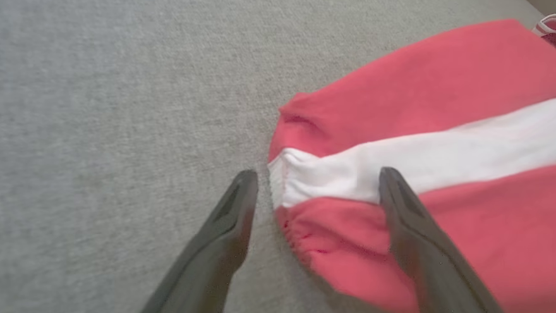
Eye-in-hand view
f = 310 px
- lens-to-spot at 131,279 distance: 10.4 cm
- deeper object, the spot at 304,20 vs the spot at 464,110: The spot at 304,20
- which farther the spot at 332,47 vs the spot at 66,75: The spot at 332,47
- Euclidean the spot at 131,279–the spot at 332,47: 16.5 cm
